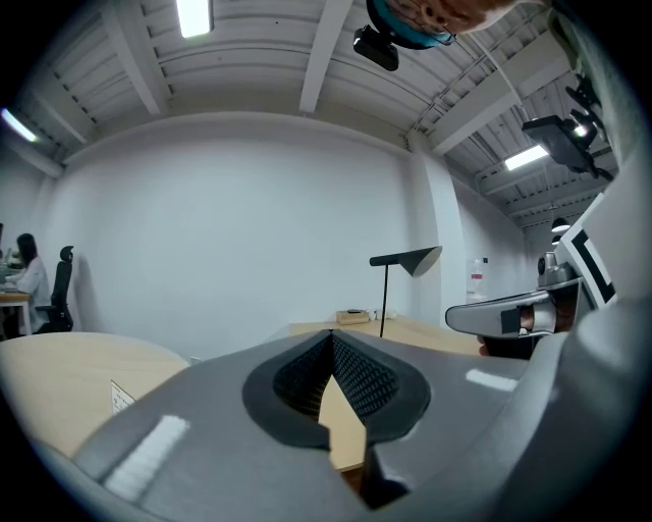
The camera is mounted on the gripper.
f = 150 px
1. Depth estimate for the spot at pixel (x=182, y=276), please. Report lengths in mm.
892
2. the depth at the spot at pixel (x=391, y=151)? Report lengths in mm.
1518
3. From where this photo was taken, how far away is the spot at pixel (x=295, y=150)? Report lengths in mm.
1200
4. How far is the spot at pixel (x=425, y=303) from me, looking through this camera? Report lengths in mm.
1348
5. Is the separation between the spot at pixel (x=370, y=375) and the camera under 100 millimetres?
Yes
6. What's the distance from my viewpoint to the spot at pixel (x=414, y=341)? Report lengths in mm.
730
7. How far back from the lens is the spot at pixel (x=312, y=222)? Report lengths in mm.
1187
